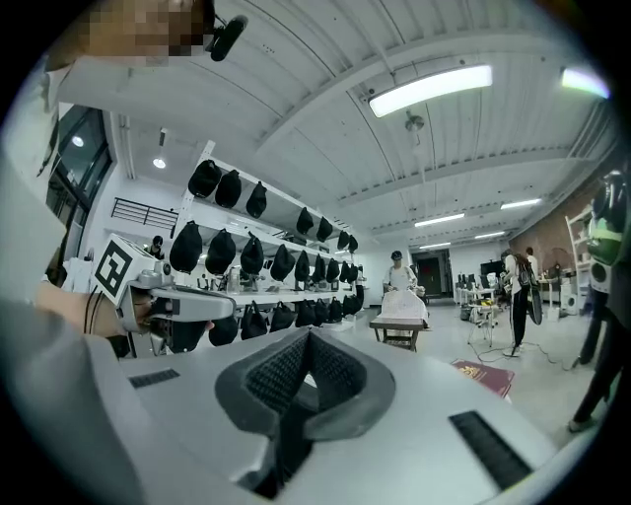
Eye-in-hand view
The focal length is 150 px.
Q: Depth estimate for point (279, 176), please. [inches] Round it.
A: ~93 inches
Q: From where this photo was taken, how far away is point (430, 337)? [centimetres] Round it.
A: ~220 centimetres
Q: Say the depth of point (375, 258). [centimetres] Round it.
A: ~511 centimetres
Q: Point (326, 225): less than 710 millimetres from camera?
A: no
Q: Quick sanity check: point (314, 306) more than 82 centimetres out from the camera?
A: yes
